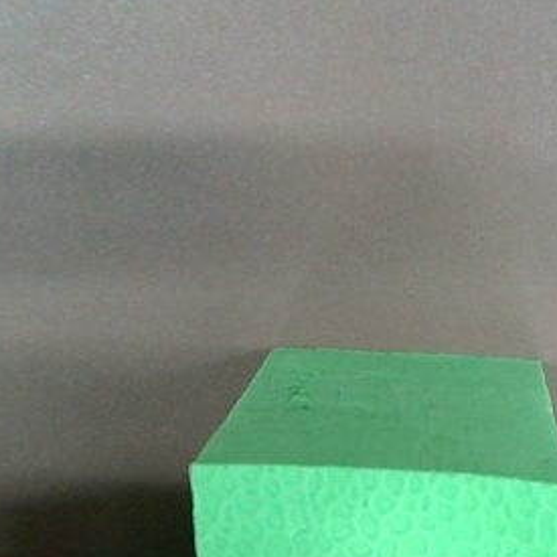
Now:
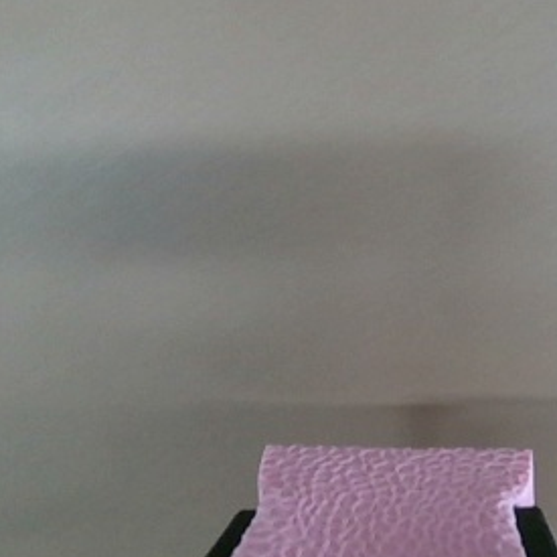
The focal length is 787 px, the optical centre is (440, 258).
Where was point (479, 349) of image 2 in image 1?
out of view
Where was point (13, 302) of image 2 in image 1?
out of view
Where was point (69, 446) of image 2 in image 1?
out of view
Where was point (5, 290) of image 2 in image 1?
out of view
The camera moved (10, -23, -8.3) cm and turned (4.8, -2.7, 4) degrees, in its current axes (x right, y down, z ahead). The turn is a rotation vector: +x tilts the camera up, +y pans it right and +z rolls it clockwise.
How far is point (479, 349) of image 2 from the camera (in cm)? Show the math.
Match in image 1: out of view, so can't triangulate
Depth ≈ 21.5 cm
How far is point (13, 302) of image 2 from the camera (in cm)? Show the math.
Match in image 1: out of view, so can't triangulate
Depth ≈ 22.2 cm
